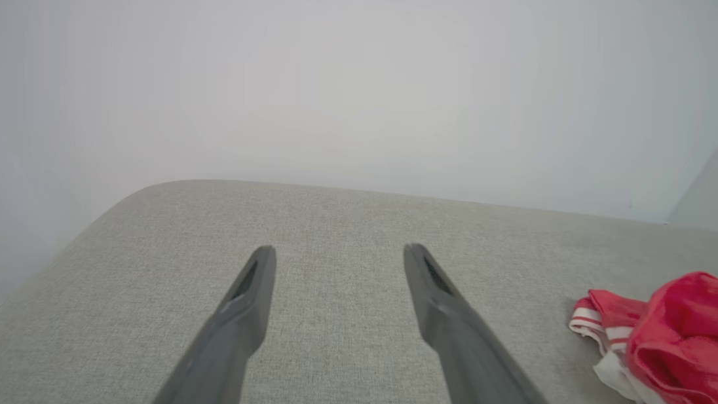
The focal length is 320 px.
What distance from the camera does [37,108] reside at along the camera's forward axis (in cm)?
49.8

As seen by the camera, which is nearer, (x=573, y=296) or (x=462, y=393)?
(x=462, y=393)

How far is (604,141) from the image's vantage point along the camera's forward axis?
61.6 cm

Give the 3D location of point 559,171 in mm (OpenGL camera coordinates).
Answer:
(386, 58, -636)

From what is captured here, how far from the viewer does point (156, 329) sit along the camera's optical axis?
223mm

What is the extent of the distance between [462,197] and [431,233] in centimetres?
30.6

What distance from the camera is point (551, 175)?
2.096ft

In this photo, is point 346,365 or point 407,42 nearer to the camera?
point 346,365

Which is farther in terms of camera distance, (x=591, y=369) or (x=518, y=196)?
(x=518, y=196)

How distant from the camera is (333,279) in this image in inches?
11.02

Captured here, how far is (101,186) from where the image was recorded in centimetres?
57.7

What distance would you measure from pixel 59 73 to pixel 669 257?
889 mm

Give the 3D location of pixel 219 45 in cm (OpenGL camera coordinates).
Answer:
(-21.5, 24.2, -48.2)

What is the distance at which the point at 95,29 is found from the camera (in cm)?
45.3

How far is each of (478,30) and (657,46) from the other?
1.055 feet

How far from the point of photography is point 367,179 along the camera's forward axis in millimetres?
607

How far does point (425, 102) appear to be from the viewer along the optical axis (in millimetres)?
552

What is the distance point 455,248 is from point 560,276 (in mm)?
100

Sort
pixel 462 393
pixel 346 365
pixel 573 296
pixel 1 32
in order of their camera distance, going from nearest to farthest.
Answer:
1. pixel 462 393
2. pixel 346 365
3. pixel 573 296
4. pixel 1 32

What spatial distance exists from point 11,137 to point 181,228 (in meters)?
0.488

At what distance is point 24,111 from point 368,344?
0.693 metres

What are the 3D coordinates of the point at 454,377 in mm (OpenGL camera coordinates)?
(20, -37, -68)

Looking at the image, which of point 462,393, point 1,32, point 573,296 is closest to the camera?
point 462,393
